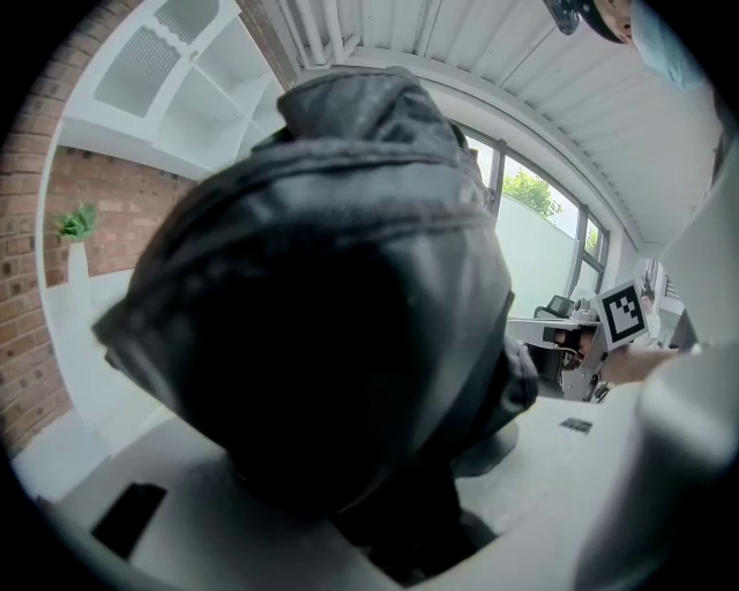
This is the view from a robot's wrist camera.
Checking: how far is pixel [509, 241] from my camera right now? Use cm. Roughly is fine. Approx. 153 cm.
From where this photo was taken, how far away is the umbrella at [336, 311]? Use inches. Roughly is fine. Approx. 2 in.
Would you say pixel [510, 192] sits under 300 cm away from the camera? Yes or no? Yes.
